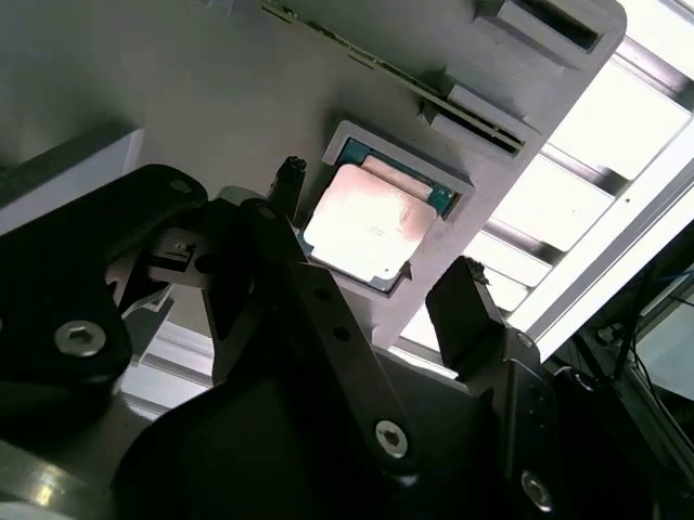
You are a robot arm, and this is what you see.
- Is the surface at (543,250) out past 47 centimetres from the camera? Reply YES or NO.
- NO
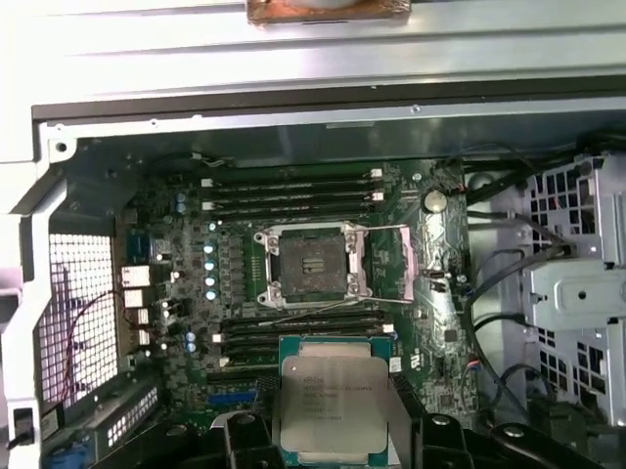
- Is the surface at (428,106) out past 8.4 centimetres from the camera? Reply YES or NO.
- YES
